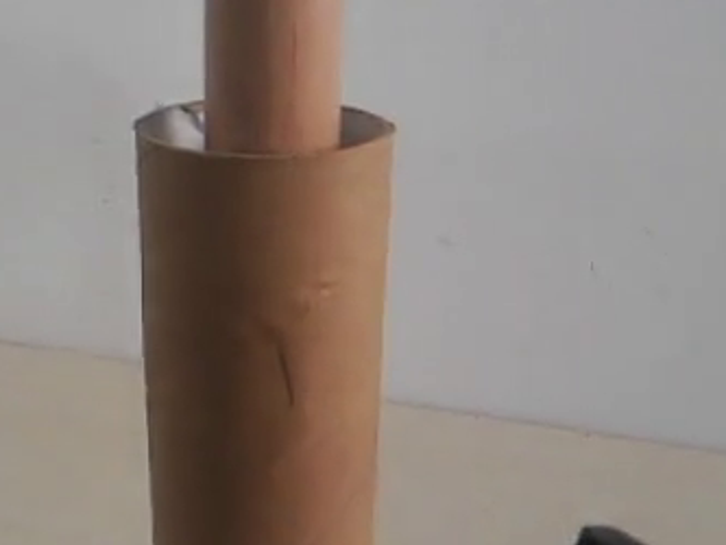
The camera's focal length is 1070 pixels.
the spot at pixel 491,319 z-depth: 620 mm
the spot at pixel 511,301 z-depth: 614 mm
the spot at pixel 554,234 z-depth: 596 mm
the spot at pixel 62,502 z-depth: 532 mm
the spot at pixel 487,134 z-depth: 584 mm
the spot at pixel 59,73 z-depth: 621 mm
